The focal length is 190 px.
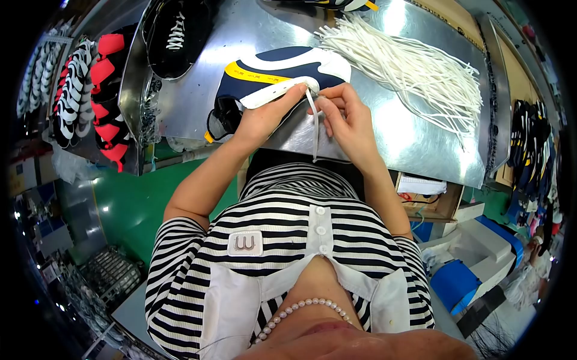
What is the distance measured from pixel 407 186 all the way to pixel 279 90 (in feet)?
1.543

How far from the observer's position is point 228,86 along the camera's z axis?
0.742 ft

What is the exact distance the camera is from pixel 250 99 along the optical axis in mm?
224

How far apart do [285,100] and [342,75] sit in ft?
0.341

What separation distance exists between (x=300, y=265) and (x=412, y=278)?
15.6 cm

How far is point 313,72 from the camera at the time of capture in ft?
0.783

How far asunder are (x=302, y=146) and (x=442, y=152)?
35.9 cm

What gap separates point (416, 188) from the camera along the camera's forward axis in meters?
0.477

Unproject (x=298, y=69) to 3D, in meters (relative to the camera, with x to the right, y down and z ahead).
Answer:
(0.013, -0.146, 0.232)

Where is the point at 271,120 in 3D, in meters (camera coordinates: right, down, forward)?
(-0.025, -0.072, 0.246)

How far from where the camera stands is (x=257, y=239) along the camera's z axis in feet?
0.639

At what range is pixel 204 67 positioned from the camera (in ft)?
1.177

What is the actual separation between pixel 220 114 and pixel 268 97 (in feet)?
0.285

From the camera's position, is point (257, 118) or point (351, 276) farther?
point (257, 118)

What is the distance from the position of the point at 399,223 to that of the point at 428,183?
0.313 m

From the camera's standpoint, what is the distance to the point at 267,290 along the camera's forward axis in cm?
15.2

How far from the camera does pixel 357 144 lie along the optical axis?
231 millimetres

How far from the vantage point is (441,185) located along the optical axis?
0.461m

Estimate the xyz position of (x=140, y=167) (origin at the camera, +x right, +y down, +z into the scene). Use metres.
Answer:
(-0.458, -0.016, 0.432)
